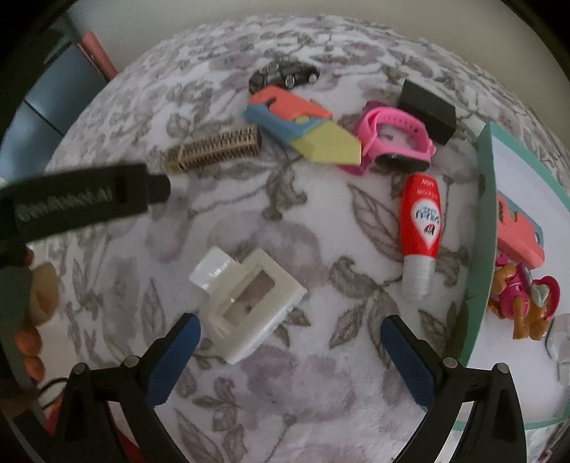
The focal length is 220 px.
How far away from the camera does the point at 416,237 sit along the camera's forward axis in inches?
4.11

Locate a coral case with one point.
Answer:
[516,231]

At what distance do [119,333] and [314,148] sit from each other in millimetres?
204

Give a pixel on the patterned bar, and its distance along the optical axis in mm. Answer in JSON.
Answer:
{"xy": [217, 147], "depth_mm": 143}

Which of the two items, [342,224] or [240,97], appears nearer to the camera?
[342,224]

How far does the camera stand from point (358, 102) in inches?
6.13

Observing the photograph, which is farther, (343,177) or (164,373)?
(343,177)

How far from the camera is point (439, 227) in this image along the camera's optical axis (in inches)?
4.13

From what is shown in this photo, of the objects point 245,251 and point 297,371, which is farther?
point 245,251

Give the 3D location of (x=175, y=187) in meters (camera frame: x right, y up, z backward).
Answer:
(-0.093, 0.052, -0.157)

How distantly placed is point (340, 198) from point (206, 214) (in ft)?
0.302

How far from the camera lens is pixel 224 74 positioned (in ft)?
0.649

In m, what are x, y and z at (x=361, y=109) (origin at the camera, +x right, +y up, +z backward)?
(0.063, 0.122, -0.153)

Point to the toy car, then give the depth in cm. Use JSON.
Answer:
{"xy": [285, 74], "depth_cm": 15.2}

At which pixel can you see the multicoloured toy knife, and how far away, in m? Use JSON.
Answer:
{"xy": [302, 124], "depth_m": 0.129}

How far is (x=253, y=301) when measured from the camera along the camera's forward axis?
0.125m

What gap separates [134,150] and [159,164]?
2.57 inches

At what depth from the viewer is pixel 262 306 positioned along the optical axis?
0.095 m

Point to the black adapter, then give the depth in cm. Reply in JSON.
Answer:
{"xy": [427, 107], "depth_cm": 11.7}

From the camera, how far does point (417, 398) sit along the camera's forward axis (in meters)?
0.061

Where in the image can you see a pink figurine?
(520, 302)

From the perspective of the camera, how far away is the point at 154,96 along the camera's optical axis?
21.7 cm

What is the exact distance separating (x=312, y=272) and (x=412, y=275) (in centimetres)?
5.7
